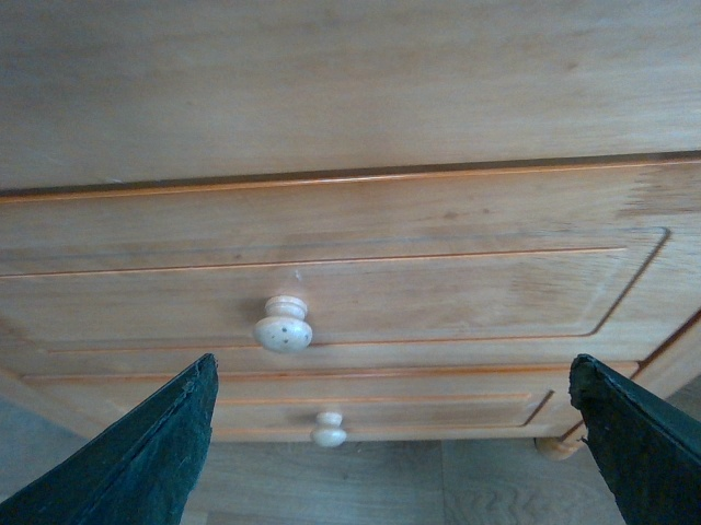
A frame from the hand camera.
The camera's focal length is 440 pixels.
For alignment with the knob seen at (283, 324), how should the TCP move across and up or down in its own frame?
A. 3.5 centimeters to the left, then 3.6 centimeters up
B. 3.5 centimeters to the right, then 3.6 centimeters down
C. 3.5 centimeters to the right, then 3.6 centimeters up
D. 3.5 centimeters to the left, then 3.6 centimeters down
D
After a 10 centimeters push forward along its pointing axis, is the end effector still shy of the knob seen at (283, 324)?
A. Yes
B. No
B
